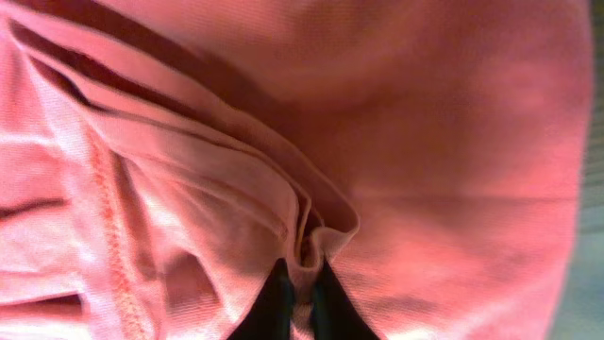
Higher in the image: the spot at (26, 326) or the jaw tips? the jaw tips
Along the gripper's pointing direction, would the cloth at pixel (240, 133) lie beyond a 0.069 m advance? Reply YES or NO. NO
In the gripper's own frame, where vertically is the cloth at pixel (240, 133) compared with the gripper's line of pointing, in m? up: 0.039
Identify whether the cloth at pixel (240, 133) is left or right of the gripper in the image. left
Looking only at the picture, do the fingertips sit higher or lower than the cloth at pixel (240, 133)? lower
